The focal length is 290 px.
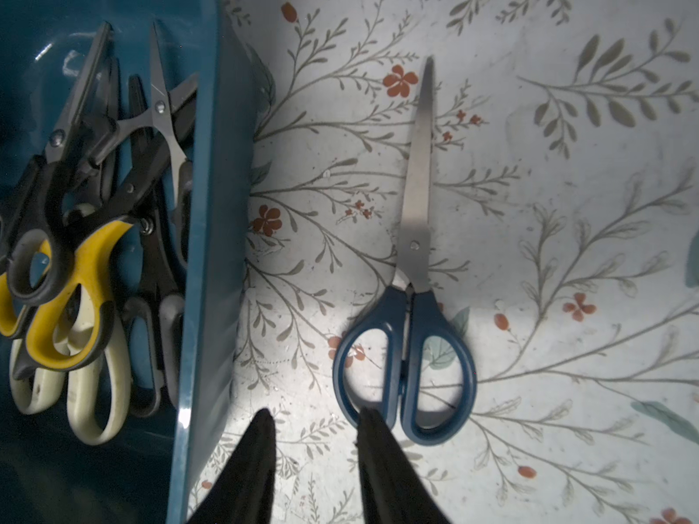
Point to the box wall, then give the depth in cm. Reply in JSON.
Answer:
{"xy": [204, 227], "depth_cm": 8.7}

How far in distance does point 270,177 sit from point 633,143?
166 mm

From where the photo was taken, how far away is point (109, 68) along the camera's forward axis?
0.146 metres

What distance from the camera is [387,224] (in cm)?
15.1

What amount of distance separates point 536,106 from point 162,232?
19.4 centimetres

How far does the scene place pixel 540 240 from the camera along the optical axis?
147 millimetres

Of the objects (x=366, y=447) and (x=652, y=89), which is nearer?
(x=366, y=447)

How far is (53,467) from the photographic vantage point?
154mm

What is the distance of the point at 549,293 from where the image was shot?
0.149 meters

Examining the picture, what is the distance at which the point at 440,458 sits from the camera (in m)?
0.161

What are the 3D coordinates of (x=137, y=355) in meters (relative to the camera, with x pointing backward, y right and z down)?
(-0.166, -0.128, 0.053)

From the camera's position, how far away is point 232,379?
165 millimetres

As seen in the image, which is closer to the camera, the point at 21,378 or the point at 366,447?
the point at 366,447

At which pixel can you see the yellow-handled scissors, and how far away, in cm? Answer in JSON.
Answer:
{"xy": [81, 280], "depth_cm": 13.9}

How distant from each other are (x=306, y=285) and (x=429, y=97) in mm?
105

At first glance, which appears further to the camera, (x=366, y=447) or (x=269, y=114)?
(x=269, y=114)

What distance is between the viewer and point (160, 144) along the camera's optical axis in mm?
140

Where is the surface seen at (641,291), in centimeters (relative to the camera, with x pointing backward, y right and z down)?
(-14.7, 13.0, 1.2)

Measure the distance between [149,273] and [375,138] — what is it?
140mm
